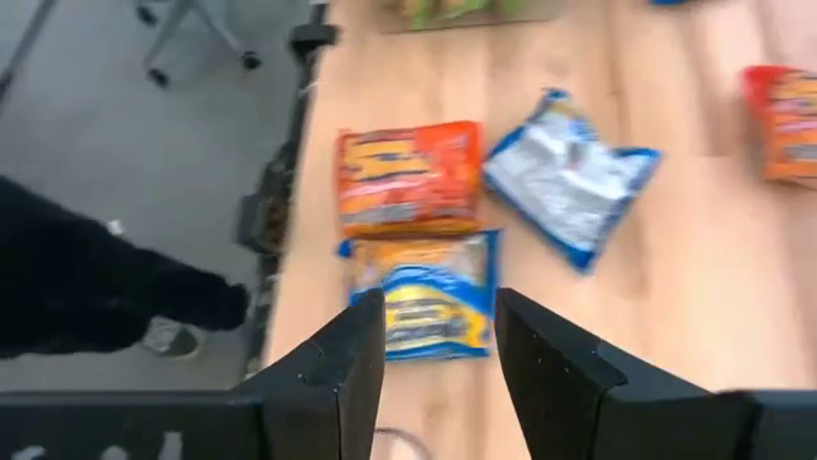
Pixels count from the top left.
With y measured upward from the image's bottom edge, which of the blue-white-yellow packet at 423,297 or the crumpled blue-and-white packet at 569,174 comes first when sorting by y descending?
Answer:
The crumpled blue-and-white packet.
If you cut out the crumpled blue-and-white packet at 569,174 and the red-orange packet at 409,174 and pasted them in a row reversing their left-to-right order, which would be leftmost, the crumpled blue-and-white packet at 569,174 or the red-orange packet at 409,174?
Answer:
The crumpled blue-and-white packet.
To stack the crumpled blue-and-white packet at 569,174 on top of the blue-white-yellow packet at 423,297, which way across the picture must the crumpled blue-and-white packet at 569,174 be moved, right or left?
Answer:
Left.
